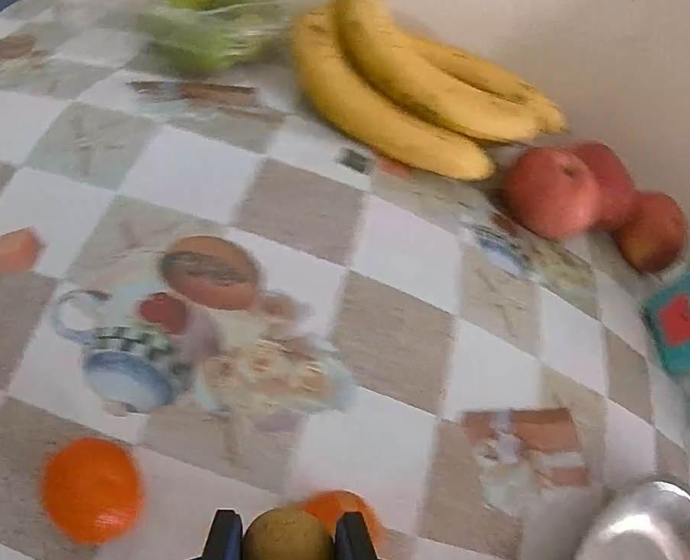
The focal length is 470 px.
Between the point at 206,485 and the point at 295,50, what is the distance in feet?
0.915

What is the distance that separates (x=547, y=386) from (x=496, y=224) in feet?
0.396

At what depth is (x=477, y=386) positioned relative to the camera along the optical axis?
24.2 cm

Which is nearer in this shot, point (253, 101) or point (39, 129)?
point (39, 129)

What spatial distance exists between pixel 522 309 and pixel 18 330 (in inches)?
11.15

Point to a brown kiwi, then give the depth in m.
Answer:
(286, 551), 0.095 m

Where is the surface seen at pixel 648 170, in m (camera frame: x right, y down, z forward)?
(0.313, -0.135, 0.406)

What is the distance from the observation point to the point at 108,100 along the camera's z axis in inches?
10.44

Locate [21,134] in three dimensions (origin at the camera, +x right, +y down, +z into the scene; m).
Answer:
(-0.189, -0.104, 0.230)

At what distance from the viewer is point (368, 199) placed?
0.285m

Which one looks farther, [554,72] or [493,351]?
[554,72]

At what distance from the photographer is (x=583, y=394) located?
0.895 ft

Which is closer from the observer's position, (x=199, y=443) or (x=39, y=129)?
(x=199, y=443)

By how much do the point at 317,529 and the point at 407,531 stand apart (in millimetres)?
108

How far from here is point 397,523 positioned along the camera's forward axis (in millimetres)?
189

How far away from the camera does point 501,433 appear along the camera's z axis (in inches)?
9.18

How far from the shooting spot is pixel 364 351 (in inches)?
9.00

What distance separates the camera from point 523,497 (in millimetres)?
219
